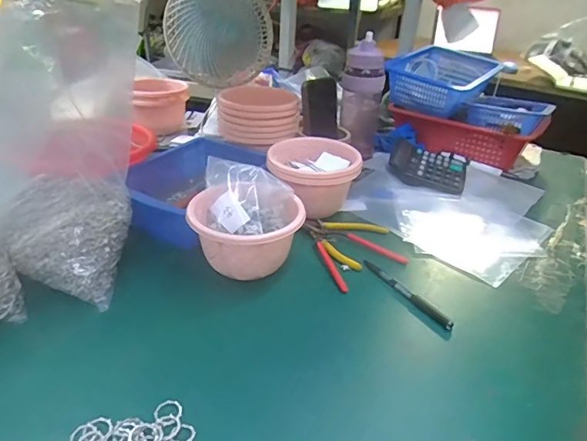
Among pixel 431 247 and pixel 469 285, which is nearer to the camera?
pixel 469 285

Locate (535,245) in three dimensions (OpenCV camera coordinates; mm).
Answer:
(384, 40, 687)

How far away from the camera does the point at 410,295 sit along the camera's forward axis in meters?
0.56

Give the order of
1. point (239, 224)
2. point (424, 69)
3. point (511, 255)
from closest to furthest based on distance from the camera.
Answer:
point (239, 224) < point (511, 255) < point (424, 69)

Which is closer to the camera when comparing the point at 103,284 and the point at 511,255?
the point at 103,284

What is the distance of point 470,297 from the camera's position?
56.4cm

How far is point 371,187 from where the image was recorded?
31.57 inches

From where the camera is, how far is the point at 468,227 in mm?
727

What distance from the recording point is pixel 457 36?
1.08 meters

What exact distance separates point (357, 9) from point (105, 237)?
2.13 m

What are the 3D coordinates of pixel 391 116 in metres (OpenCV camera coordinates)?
(0.243, -0.258, 1.071)

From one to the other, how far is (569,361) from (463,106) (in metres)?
0.56

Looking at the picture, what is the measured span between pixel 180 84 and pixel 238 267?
2.054 feet

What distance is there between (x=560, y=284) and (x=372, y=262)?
258mm

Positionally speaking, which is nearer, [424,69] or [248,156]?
[248,156]

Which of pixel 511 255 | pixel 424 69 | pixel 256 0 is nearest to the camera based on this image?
pixel 511 255

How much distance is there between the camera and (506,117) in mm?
886

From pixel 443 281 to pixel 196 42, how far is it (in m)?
0.65

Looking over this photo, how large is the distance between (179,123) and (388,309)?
0.71m

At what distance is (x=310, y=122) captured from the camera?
0.82 m

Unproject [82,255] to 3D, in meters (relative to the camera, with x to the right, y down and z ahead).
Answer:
(-0.253, 0.042, 0.517)

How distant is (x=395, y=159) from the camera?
811 millimetres

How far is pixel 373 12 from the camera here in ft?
7.60
